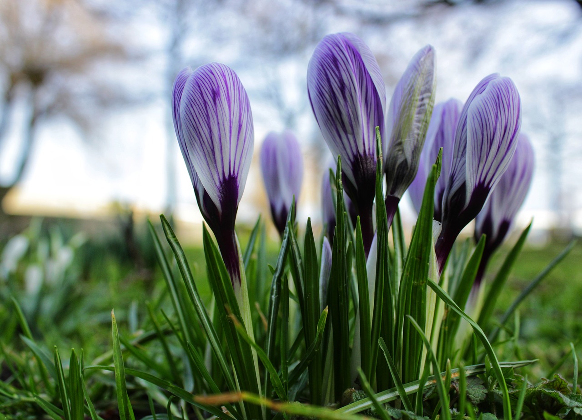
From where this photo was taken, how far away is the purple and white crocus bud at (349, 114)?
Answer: 4.8 inches.
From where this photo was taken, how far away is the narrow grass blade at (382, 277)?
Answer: 4.9 inches.
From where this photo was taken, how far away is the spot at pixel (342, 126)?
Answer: 4.8 inches.
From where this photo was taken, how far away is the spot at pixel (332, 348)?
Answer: 5.3 inches.
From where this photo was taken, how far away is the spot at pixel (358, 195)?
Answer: 5.1 inches.
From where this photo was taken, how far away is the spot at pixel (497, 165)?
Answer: 4.7 inches.
